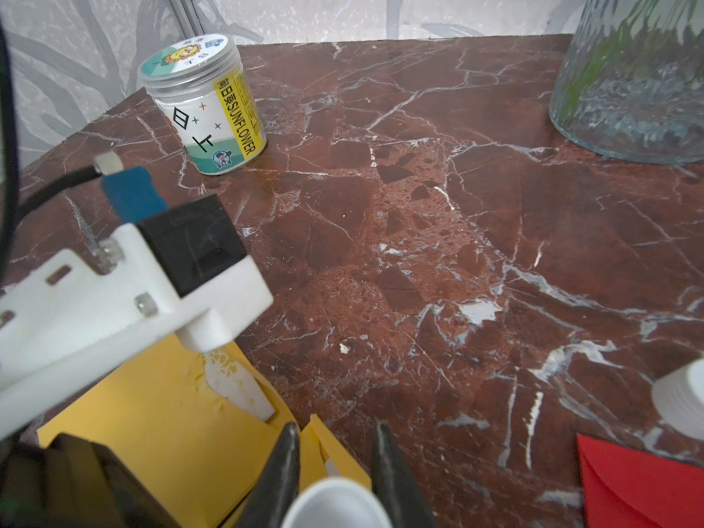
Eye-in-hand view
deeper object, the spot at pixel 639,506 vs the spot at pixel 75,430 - the spot at pixel 75,430
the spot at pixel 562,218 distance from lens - 0.202 m
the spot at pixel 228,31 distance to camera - 0.548 m
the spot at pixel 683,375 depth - 0.126 m
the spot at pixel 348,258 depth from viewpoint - 0.204 m
